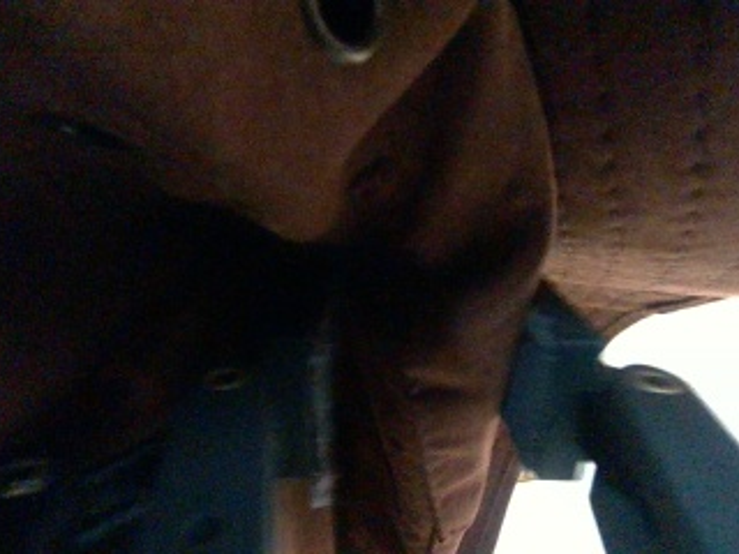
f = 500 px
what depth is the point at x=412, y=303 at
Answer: The point at x=412, y=303 sits about 9 cm away.
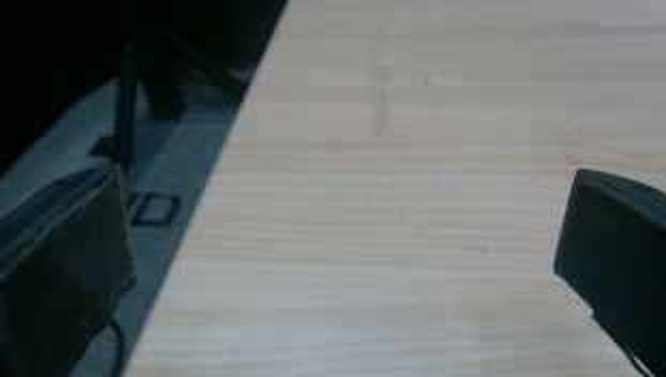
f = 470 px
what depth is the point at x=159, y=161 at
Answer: The point at x=159, y=161 sits about 119 cm away.
